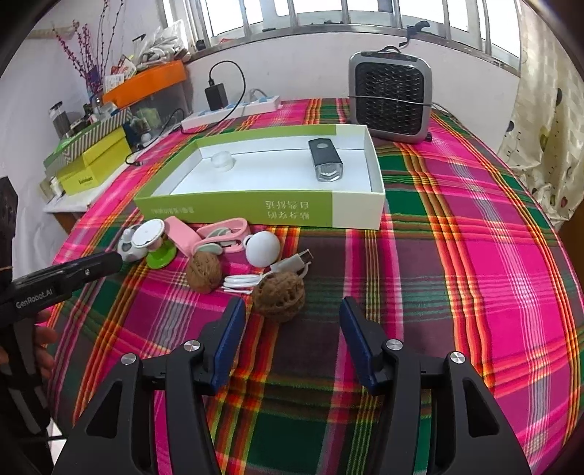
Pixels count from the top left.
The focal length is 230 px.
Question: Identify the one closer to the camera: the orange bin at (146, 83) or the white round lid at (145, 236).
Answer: white round lid

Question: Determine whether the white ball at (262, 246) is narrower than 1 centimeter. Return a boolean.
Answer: False

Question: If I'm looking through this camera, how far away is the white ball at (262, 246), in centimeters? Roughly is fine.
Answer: 15

